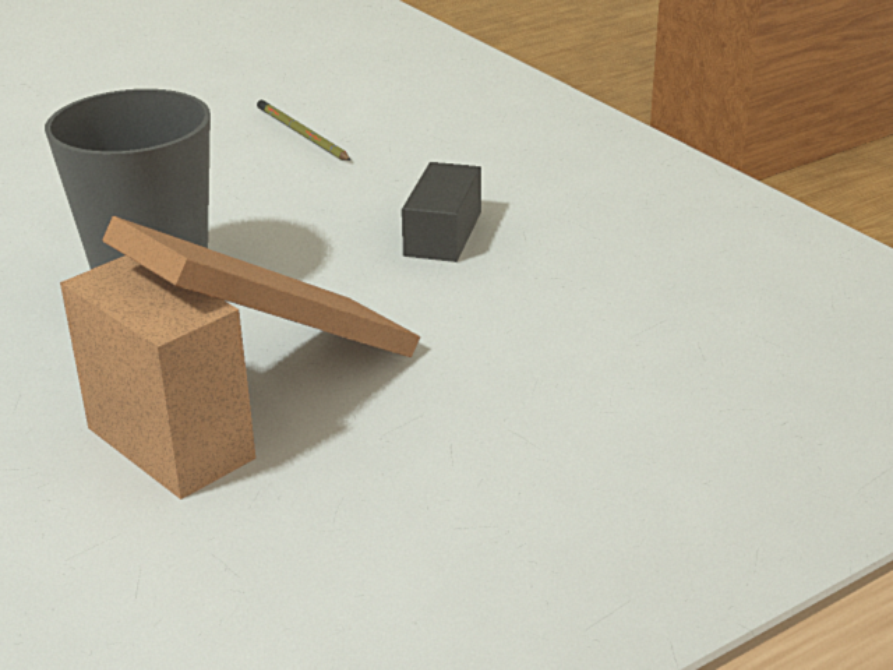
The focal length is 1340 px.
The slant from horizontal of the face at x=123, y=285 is 0°.
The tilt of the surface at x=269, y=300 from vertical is 0°.
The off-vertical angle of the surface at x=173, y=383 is 0°.
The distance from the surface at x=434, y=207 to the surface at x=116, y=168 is 18.9 cm.
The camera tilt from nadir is 58°.
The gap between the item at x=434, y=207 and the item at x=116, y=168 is 11.1 cm.
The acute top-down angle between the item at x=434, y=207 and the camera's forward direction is 14°.
